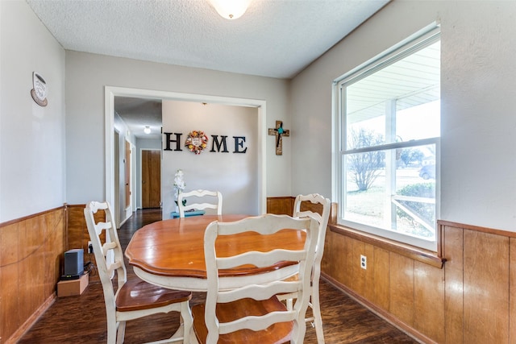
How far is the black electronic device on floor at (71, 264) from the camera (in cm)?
230.9
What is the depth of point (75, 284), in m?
2.248
